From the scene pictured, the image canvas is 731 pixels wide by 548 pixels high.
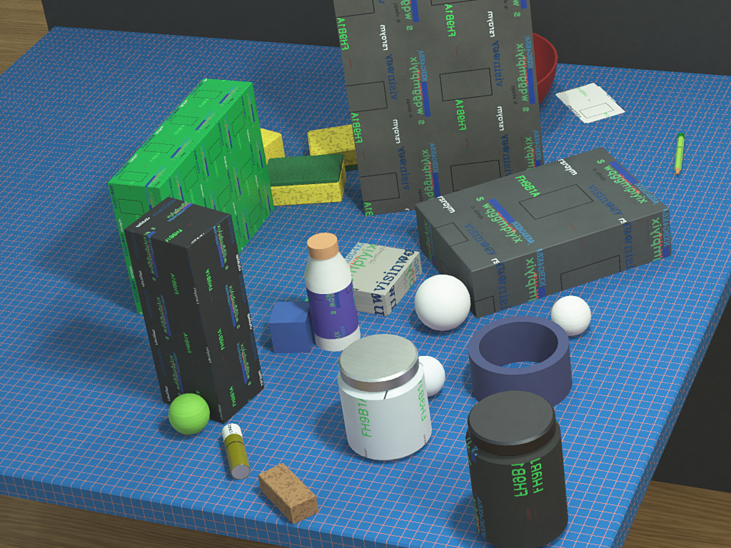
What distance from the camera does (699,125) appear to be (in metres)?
2.254

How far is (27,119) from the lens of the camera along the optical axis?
248.2cm

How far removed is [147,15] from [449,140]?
671 mm

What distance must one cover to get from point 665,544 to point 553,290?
75.7 centimetres

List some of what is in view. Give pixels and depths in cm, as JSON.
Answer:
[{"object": "battery", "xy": [235, 452], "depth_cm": 181.8}]

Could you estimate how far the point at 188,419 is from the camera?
1855 mm

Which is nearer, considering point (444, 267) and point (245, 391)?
point (245, 391)

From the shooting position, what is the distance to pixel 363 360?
178.1 centimetres

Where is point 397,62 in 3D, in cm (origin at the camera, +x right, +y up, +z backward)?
(3.5, 22.6, -207.5)

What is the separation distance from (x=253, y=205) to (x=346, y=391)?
44.3 cm

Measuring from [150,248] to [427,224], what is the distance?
0.361 metres

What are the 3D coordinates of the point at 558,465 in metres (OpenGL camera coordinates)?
(0.164, -0.163, -1.648)

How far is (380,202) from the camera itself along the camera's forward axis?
7.116 feet

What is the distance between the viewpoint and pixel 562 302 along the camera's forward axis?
1920 mm

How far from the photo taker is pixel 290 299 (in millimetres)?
2056

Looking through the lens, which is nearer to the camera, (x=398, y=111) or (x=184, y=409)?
(x=184, y=409)

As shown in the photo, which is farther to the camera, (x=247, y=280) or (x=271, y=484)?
(x=247, y=280)

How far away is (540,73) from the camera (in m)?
2.331
